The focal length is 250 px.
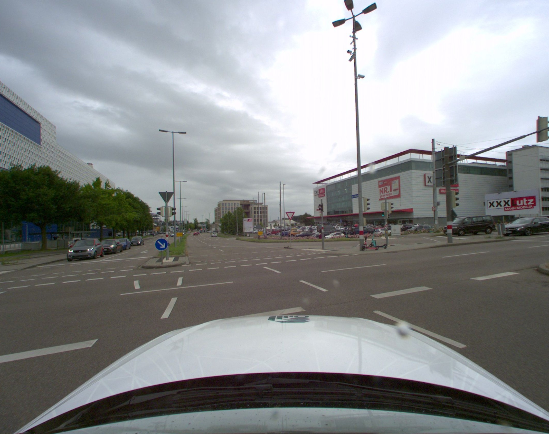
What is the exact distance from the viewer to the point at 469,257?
927 cm

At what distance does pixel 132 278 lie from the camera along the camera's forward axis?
9.47 metres

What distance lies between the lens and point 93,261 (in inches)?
730

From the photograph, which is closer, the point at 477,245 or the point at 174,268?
the point at 174,268

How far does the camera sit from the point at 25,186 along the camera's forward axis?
29.9 m

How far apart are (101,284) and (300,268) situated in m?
6.84

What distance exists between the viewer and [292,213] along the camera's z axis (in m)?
21.7

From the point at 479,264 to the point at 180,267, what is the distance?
11.9 m

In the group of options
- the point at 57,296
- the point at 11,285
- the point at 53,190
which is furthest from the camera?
the point at 53,190

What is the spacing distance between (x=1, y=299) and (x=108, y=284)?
241cm

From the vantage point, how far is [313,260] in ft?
36.6

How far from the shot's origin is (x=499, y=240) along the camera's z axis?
1558cm

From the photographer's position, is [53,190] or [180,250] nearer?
[180,250]

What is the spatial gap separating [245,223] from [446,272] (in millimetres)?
73030

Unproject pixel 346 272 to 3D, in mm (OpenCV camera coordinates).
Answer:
(2352, 1778, 7964)

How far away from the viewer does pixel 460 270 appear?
704 cm

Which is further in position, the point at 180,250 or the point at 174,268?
the point at 180,250

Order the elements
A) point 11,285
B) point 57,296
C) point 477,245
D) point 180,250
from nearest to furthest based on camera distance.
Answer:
point 57,296 → point 11,285 → point 477,245 → point 180,250

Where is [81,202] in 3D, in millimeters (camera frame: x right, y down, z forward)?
(-26824, -2046, 36059)

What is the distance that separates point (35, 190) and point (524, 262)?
45.5 meters

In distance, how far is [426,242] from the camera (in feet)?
58.3

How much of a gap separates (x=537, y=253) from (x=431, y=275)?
6404mm

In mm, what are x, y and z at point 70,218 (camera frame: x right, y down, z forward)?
(-27680, 156, 35284)
